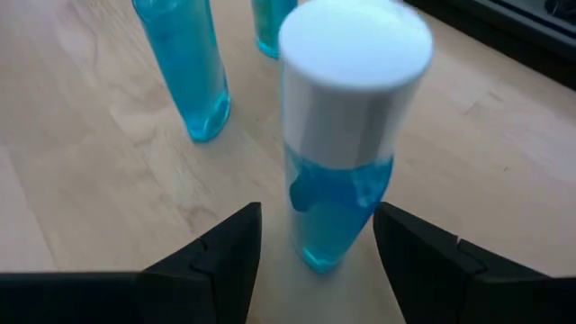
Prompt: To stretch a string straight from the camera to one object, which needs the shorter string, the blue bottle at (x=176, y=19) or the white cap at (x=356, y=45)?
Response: The white cap.

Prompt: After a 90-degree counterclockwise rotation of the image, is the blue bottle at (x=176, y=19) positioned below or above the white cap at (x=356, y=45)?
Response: Below.

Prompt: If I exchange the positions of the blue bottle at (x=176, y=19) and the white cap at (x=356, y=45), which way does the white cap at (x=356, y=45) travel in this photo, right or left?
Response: Left.

